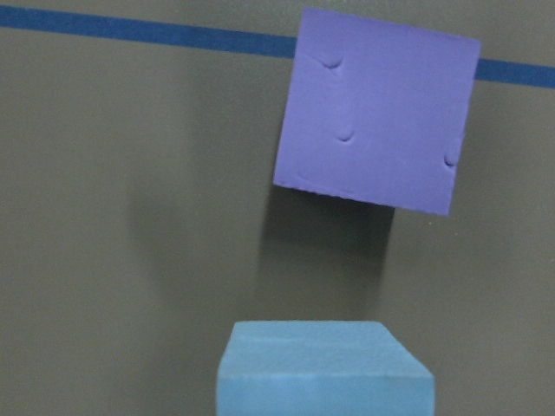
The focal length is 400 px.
3D dist the spot at pixel <265, 52> to the spot at pixel <473, 205> ... 4.9 inches
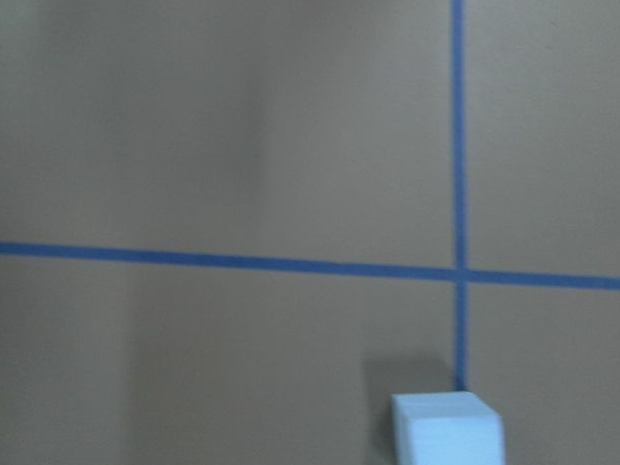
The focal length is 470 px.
3D dist the spot at pixel <502, 362> to the spot at pixel <264, 47> ... 12.4 inches
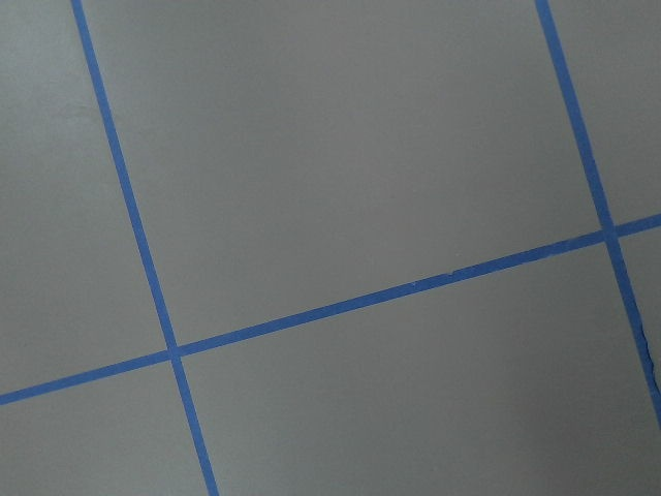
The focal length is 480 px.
3D dist the spot at pixel <284, 318> to the spot at pixel <221, 33> ... 10.5 inches
